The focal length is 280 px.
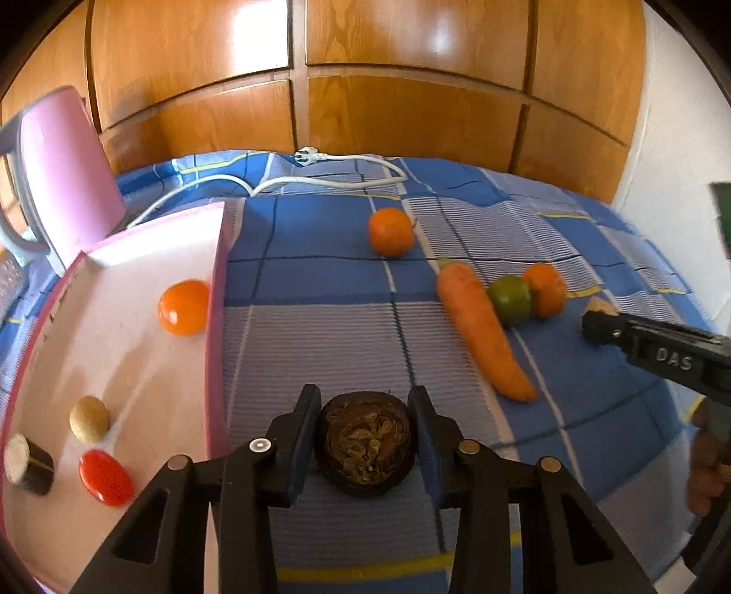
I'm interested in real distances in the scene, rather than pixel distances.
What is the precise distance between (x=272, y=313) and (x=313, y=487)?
0.107 metres

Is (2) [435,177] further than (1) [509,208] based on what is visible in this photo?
Yes

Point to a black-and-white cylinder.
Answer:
[27, 463]

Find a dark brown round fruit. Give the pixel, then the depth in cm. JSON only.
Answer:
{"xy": [365, 446], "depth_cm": 9.3}

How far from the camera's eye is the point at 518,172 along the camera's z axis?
43.0 cm

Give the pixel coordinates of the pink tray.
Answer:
(214, 320)

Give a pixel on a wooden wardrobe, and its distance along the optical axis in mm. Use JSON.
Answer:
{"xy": [411, 114], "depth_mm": 349}

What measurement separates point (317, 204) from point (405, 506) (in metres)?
0.256

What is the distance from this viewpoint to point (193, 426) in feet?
0.365

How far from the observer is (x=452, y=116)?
0.352 meters

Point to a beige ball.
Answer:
(89, 418)

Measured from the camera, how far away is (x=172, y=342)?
0.144 metres

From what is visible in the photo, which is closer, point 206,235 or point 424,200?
point 206,235

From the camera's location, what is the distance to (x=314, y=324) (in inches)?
6.50

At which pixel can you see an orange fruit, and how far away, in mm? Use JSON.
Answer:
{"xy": [183, 307], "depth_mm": 133}

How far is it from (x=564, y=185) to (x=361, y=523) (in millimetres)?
673

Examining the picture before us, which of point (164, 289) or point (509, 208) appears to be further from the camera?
point (509, 208)

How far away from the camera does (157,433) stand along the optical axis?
10.5 centimetres

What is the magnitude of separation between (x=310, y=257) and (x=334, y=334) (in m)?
0.079

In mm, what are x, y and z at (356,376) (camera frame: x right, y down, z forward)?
(-3, 30, 142)

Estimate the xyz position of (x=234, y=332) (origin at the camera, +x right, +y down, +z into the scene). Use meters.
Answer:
(-0.078, 0.008, 0.158)

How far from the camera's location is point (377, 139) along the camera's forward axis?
37.8cm

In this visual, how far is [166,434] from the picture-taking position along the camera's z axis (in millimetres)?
106
